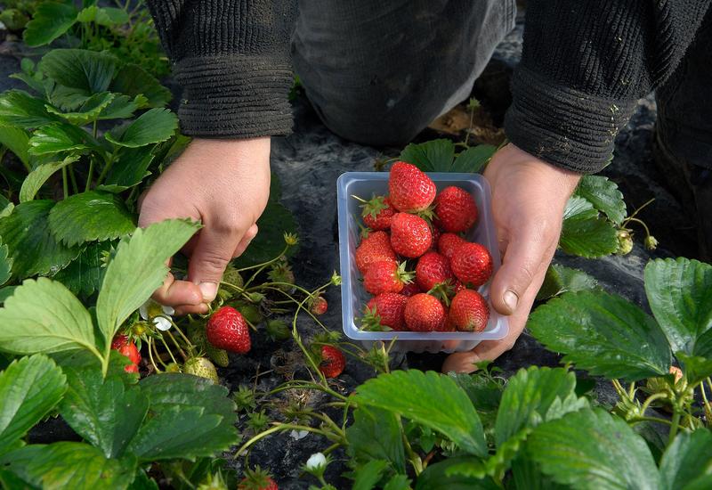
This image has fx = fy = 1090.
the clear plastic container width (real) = 14 cm
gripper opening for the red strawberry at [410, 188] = 4 cm
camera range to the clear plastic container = 93 cm
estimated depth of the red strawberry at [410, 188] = 90 cm
